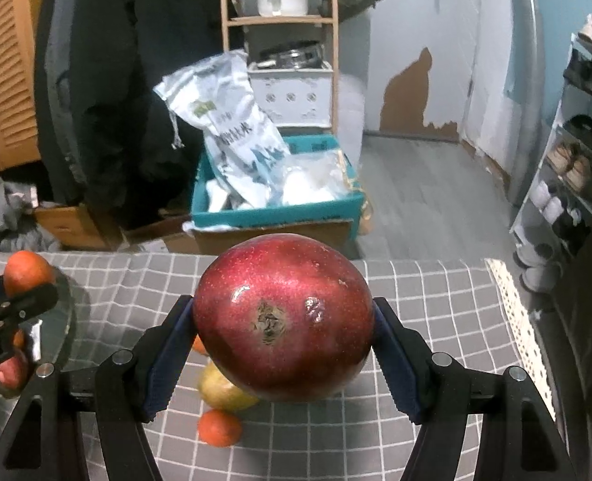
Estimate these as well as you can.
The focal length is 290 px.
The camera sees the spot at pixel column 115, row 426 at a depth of 2 inches.
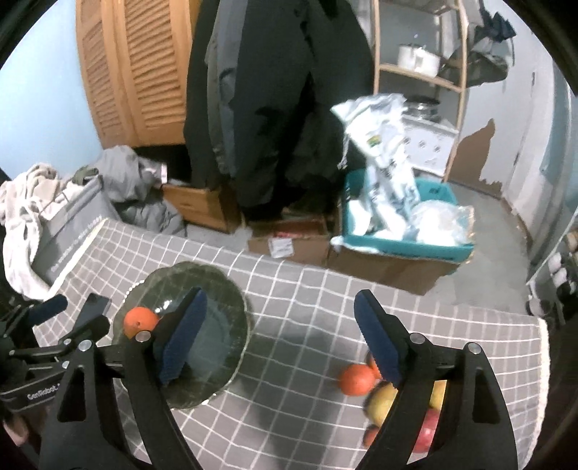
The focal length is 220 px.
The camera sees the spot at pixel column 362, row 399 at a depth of 9 inches.
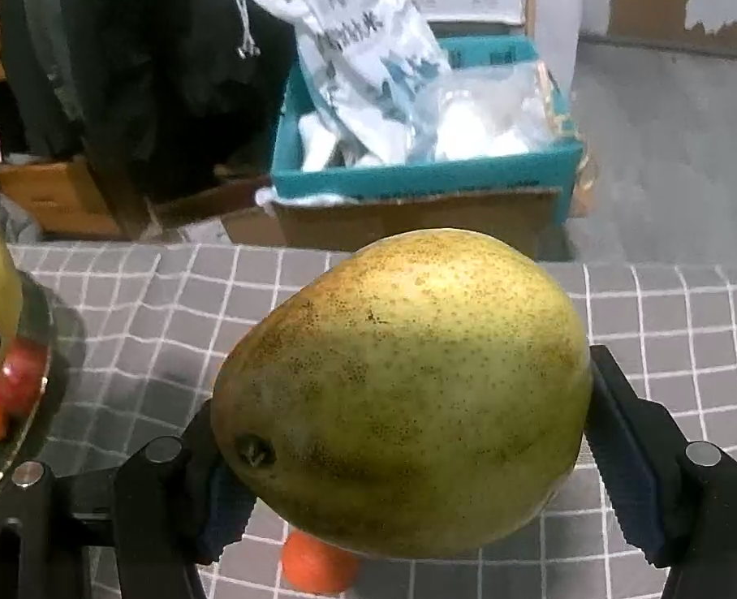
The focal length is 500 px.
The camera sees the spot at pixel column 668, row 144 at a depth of 40 inches.
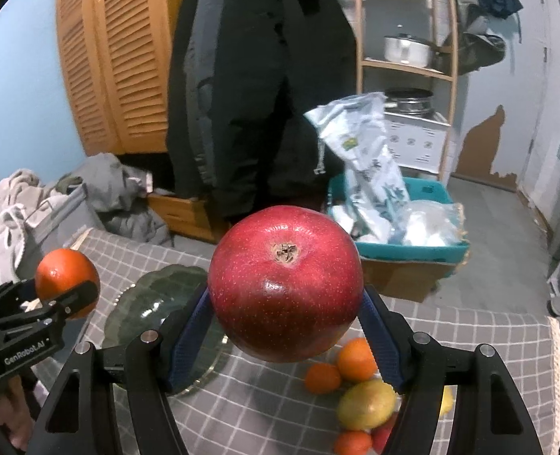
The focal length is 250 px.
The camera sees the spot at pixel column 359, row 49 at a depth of 21 inches.
